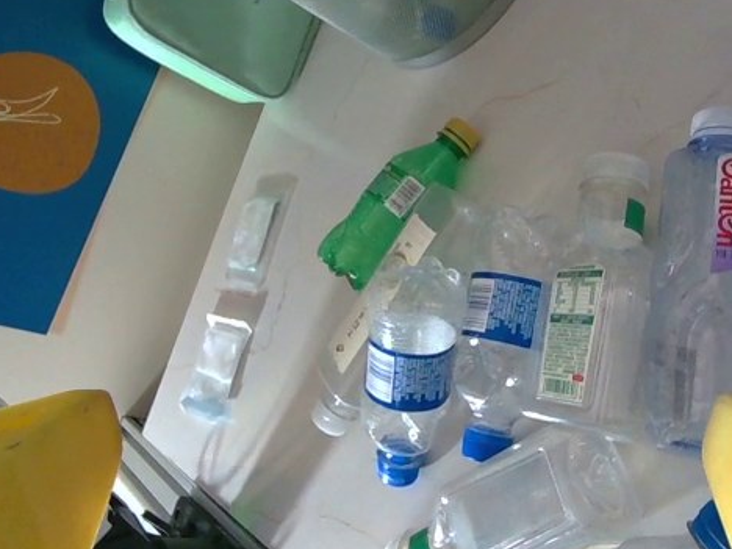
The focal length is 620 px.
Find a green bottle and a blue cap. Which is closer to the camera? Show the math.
Green bottle: at (355, 246), depth ≈ 48.3 cm
Blue cap: at (707, 531), depth ≈ 26.7 cm
Depths: 26.7 < 48.3
Answer: blue cap
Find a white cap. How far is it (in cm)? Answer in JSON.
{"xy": [714, 121], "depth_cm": 33.3}
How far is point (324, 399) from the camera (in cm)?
46.2
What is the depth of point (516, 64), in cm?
51.8
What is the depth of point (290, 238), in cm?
66.4
